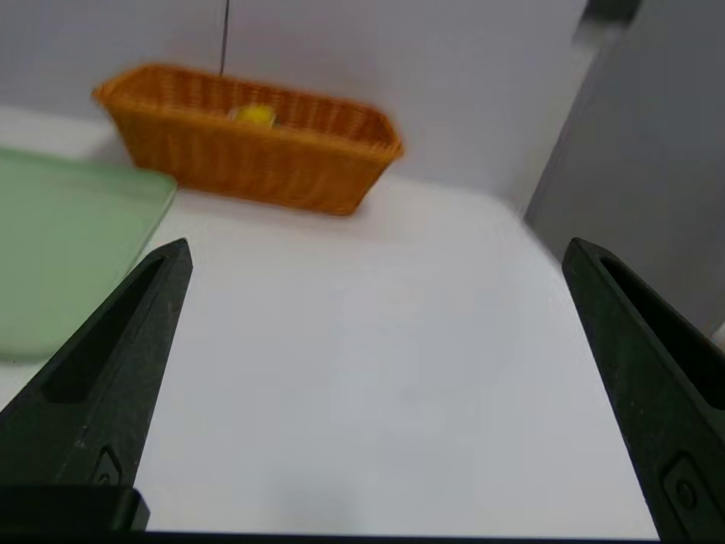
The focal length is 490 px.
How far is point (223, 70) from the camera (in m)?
0.583
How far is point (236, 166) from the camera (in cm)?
46.4
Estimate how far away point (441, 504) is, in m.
0.248
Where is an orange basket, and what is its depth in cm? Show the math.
Location: (250, 143)
Edges: (106, 111), (387, 167)
Size in pixels = sqrt((387 - 106)^2 + (167 - 111)^2) = 287 px
True size: about 25.2 cm
Depth = focal length * true size / size in pixels = 490 * 25.2 / 287 = 43.0 cm
